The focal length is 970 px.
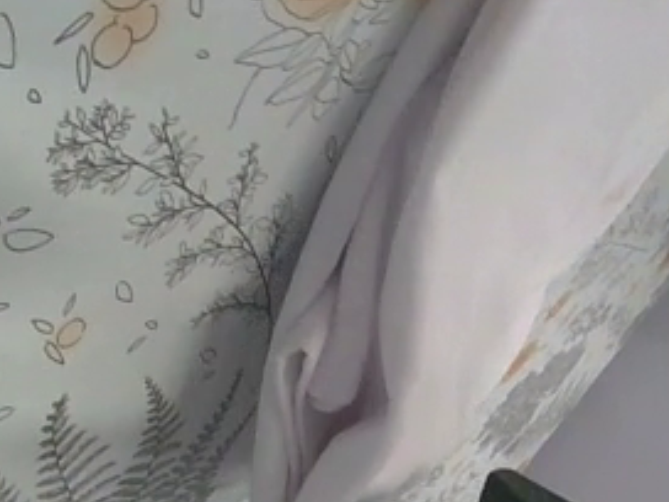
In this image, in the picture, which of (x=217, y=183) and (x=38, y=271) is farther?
(x=217, y=183)

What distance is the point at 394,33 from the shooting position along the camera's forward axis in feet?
0.726

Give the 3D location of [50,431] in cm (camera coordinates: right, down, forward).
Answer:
(-6.2, 3.9, 20.2)

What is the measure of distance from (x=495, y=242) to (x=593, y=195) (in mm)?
56

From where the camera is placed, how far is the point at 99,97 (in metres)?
0.156

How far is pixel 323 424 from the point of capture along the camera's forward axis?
24.0 cm

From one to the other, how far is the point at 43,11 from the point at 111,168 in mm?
37

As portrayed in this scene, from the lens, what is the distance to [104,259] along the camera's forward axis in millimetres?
182

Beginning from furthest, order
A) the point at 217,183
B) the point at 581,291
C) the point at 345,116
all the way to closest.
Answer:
the point at 581,291 → the point at 345,116 → the point at 217,183

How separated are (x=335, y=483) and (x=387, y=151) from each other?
81mm

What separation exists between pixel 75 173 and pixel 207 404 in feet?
0.365

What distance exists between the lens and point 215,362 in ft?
0.810

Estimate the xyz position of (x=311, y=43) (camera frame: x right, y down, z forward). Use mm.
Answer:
(-5, -40, 196)

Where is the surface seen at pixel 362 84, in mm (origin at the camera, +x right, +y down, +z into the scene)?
(6, -36, 223)

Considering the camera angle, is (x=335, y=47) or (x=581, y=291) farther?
(x=581, y=291)

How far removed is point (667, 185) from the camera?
22.31 inches

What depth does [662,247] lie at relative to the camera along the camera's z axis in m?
0.686

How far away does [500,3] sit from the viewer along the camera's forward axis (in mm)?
215

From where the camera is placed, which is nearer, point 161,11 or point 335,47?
point 161,11

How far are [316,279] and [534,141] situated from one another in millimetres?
64

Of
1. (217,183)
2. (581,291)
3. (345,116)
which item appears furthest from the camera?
(581,291)

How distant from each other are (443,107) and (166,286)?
2.86 inches

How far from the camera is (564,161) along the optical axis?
0.267 meters
